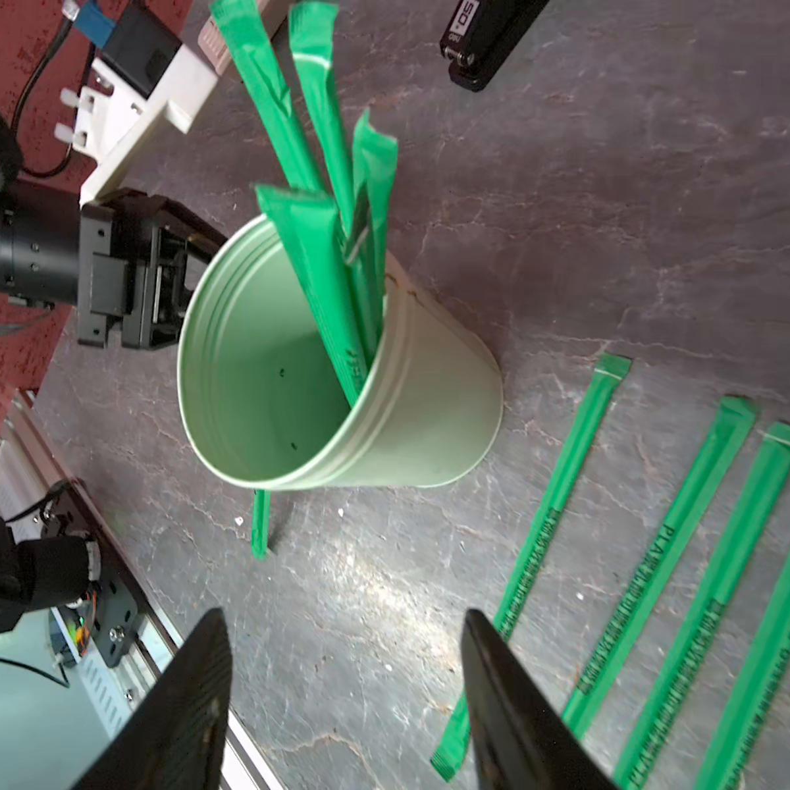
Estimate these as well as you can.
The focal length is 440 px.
Find the offset of the black stapler from the fingertip point, expressed in the gripper frame. Report lengths in millimeters. Roughly is fine.
87 mm to the right / 153 mm up / 295 mm forward
